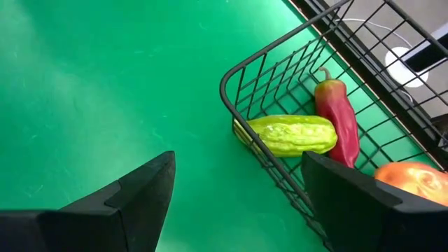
hey which is nearer the gripper tips, the red chili located at (336, 115) or the green gourd located at (294, 134)? Answer: The green gourd — that one's closer.
